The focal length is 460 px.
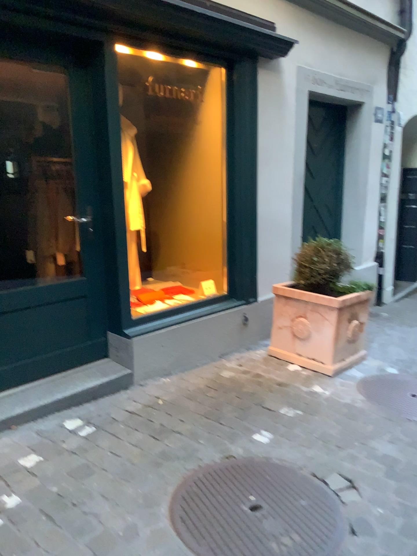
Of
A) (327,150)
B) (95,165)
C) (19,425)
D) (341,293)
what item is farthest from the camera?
(327,150)

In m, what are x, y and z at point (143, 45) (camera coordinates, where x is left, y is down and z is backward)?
(0.39, -1.37, -2.78)

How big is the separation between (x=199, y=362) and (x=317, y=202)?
226cm

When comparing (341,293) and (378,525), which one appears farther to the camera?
(341,293)

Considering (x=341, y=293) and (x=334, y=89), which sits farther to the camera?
(x=334, y=89)

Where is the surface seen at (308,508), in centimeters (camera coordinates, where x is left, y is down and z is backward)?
(-41, 96, -186)

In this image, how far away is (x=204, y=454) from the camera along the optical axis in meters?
2.24

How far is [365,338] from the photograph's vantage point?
402 centimetres

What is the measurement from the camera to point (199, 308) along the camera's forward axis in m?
3.36

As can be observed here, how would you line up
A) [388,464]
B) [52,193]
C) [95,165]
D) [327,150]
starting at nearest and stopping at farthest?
[388,464]
[95,165]
[52,193]
[327,150]

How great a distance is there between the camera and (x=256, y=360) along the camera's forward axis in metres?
3.49

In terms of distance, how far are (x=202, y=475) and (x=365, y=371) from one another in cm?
176

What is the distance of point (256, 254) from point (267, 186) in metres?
0.55

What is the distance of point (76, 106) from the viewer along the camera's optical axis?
2.80m

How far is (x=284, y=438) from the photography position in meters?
2.40

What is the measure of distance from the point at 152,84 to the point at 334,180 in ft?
8.38

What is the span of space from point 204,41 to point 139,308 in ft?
5.99

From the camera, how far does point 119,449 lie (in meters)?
2.25

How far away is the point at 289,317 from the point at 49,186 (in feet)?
7.30

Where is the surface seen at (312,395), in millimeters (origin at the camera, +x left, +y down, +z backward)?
(-670, 787, -2930)

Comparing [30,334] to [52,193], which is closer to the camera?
[30,334]

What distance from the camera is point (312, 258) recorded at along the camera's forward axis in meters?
3.34

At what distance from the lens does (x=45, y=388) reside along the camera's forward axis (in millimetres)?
2715
